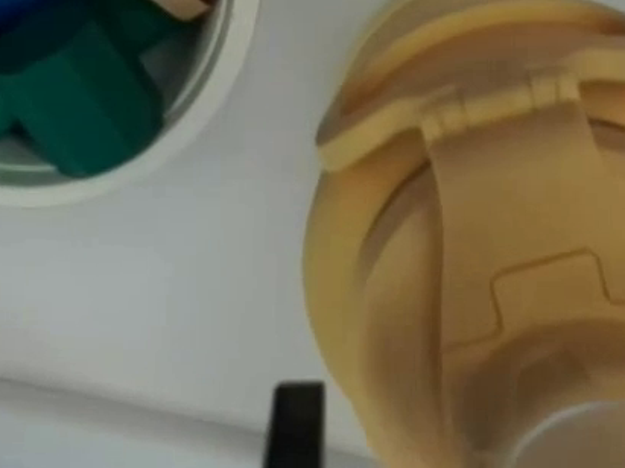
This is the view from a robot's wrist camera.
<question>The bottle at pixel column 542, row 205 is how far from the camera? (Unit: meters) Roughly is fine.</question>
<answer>0.15</answer>
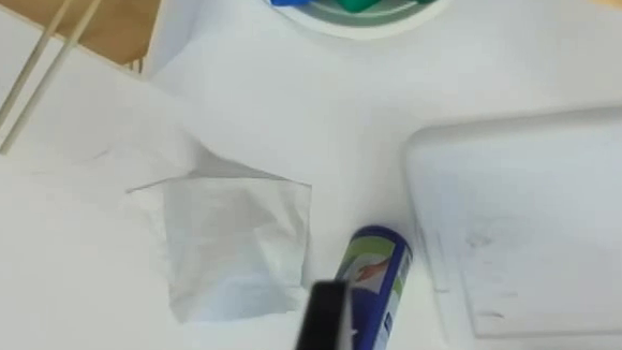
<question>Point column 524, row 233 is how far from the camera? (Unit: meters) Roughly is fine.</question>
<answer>0.54</answer>
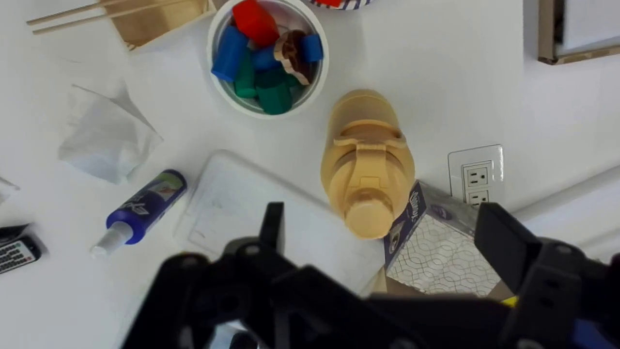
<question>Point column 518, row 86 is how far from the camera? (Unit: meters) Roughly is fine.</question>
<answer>0.47</answer>
